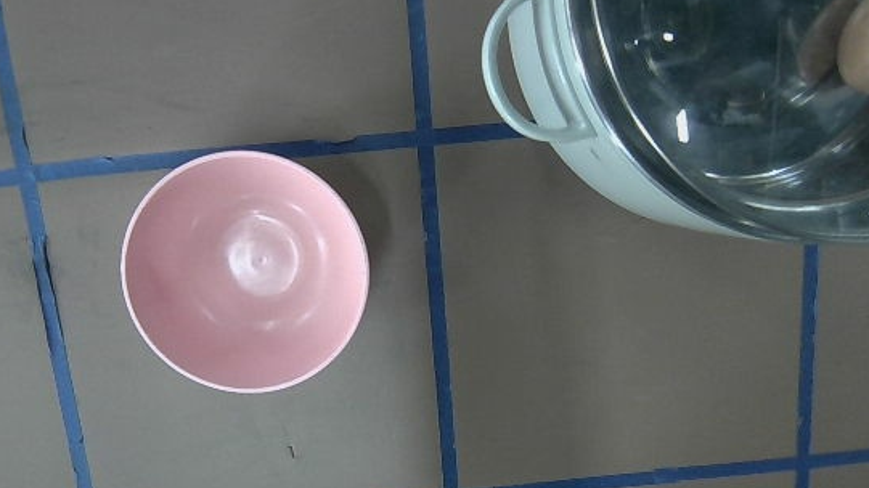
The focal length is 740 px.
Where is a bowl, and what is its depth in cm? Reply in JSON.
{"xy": [246, 270], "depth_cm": 45.1}
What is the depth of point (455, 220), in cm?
45.8
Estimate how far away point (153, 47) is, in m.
0.430
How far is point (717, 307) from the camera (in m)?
0.475
